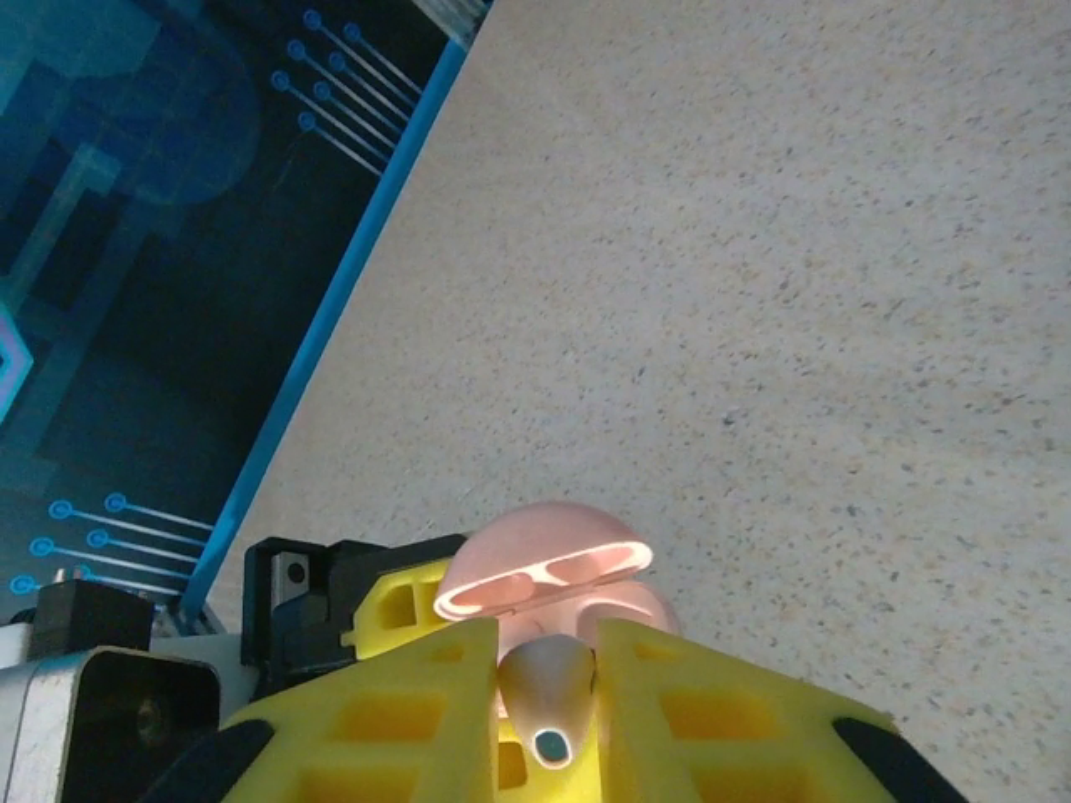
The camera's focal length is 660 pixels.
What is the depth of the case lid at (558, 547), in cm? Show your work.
Real size ~ 4.1 cm
Endpoints: (441, 584), (626, 527)
Size in pixels = sqrt((626 - 441)**2 + (584 - 527)**2) = 194 px
Distance = focal length * real size / size in pixels = 660 * 4.1 / 194 = 13.9 cm
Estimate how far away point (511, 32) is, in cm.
64.3
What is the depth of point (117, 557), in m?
0.638
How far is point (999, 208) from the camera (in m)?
0.265
